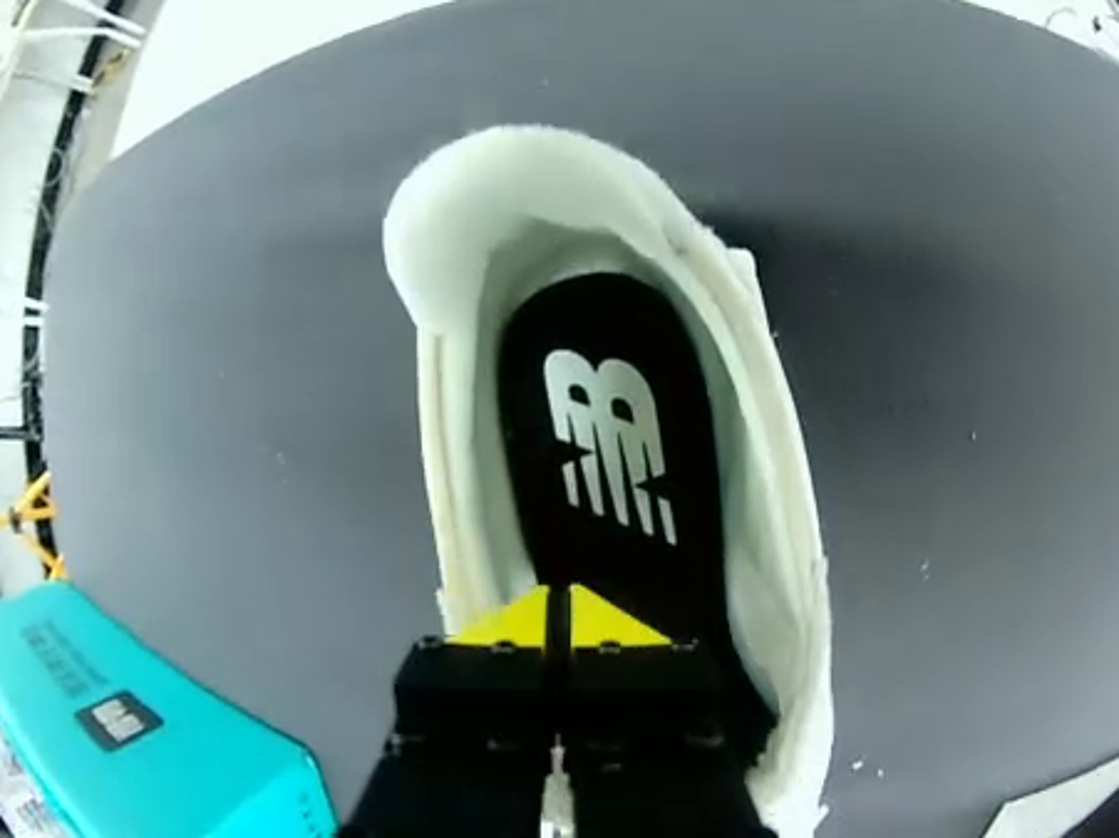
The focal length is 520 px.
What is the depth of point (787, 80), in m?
0.158
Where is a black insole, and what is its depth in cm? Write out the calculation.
Pixel: (609, 442)
Endpoints: (523, 533), (718, 495)
Size in the image = √((718 - 523)² + (533 - 495)²) = 199 px
Physical size ≈ 5.4 cm
Depth = focal length × physical size / size in the image = 520 × 5.4 / 199 = 14.1 cm
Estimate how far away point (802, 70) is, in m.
0.156
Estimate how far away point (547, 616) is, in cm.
9.8
